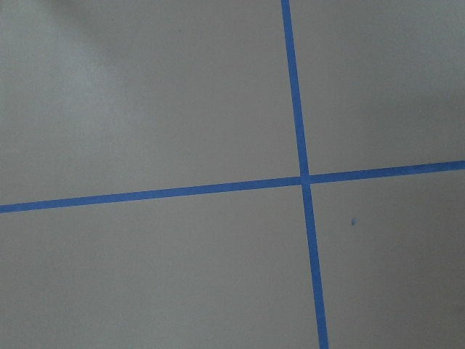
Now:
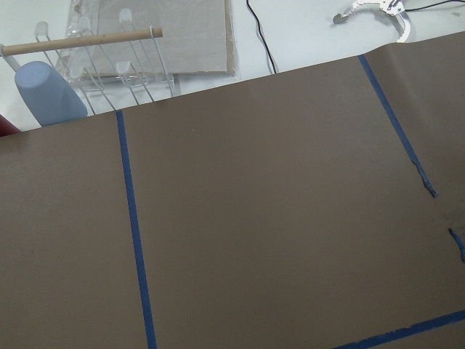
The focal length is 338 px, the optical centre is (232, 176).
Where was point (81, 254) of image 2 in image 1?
[227, 38]
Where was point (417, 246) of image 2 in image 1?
out of view
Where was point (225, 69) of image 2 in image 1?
out of view
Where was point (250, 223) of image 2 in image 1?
[415, 25]
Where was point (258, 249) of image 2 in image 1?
[421, 54]
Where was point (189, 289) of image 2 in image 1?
[339, 85]
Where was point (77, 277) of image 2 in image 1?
[223, 60]
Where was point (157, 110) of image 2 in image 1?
out of view
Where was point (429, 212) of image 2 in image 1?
out of view
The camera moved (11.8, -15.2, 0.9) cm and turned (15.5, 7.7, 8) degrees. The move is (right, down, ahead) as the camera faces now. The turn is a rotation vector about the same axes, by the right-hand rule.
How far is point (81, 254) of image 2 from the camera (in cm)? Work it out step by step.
Same point in image 1: (227, 38)
Lens distortion: small
With the camera's turn undone = (227, 38) rotated by (-15.5, -7.7, -8) degrees = (171, 140)
Parallax in y = 140 − 254 = -114 px
Pixels from centre = 140 − 176 = -36 px
Depth = (focal length × move down − pixels from centre × move ahead) / parallax = (338 × (-15.2) − (-36) × 0.9) / (-114) = (-5137.6 − (-32.4)) / (-114) = -5105.2 / (-114) = 44.8 cm
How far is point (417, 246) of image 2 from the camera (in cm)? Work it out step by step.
Same point in image 1: out of view, so can't triangulate
Estimated depth ≈ 43.8 cm
